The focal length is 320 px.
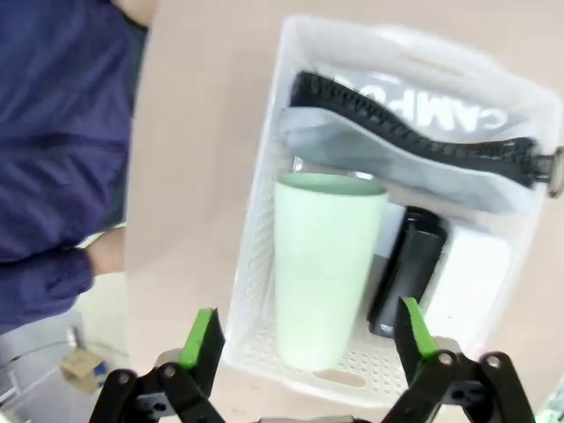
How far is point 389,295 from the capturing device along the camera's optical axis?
25.3cm

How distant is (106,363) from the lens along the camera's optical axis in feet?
5.535

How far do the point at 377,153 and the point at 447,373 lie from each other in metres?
0.146

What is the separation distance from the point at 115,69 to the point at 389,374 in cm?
45.2

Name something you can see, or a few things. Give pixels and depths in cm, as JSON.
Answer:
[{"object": "pouch", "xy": [397, 132], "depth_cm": 17.7}, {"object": "box", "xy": [480, 274], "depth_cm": 21.6}, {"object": "cup", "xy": [325, 265], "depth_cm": 19.6}, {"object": "black stapler", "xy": [407, 269], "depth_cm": 24.1}]

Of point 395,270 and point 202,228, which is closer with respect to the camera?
point 395,270

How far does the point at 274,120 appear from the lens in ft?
0.690

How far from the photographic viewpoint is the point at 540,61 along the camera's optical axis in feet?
0.702

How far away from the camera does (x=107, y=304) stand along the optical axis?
160.4 centimetres

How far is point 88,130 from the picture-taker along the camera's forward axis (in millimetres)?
317

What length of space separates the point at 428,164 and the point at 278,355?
0.205 metres

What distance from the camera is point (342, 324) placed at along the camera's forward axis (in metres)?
0.222

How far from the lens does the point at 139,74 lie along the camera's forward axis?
31.3 centimetres

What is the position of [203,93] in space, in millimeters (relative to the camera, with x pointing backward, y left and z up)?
(-296, 86, 136)

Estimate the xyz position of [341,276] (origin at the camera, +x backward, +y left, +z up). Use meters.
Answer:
(-0.200, -0.034, -0.031)

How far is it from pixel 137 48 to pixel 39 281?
313mm

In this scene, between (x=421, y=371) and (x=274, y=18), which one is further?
(x=274, y=18)

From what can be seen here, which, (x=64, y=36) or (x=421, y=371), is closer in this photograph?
(x=421, y=371)
